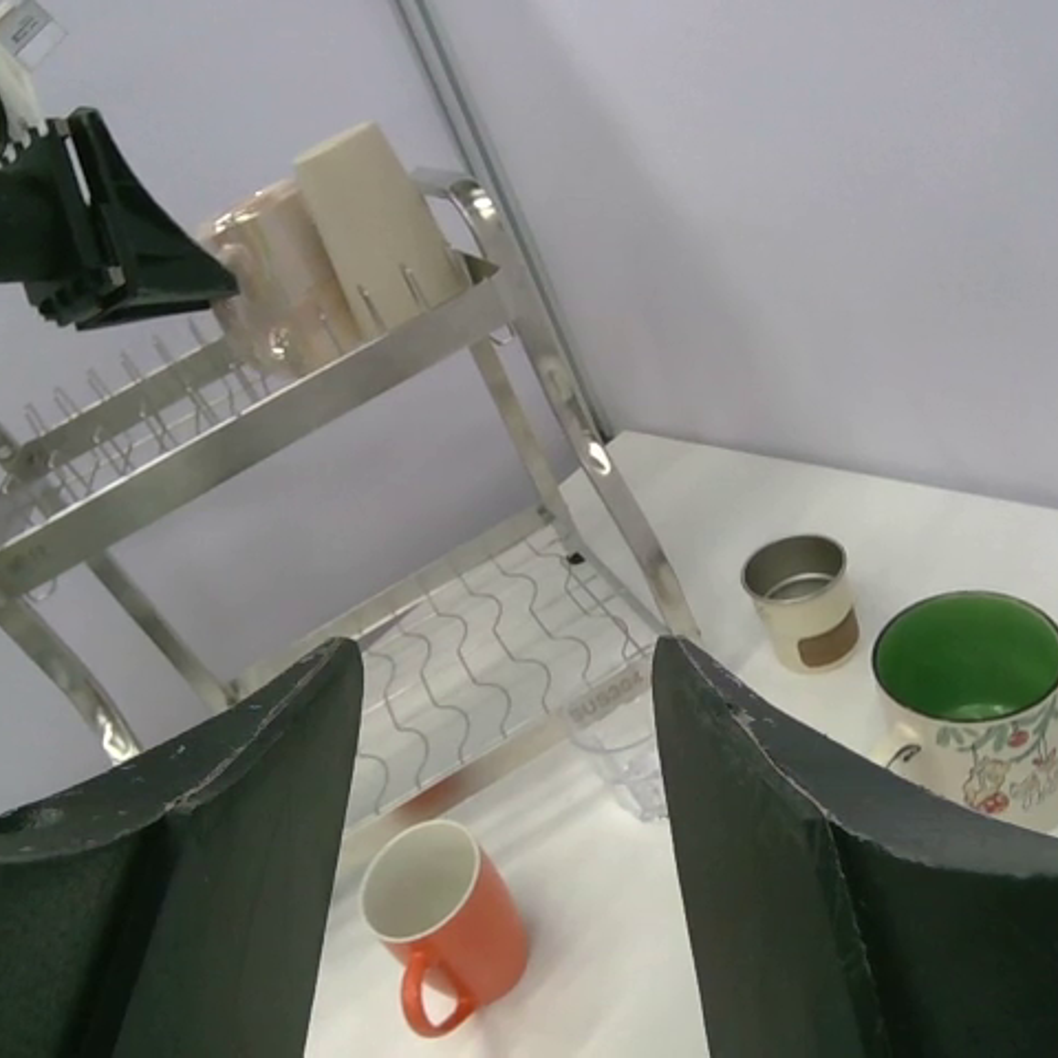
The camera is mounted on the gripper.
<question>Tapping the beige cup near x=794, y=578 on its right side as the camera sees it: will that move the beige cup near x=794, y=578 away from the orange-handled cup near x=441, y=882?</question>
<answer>no</answer>
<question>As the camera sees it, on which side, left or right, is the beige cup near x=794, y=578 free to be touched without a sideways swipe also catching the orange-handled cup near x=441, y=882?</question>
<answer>right</answer>
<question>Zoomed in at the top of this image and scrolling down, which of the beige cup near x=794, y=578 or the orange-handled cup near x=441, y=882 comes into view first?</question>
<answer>the beige cup</answer>
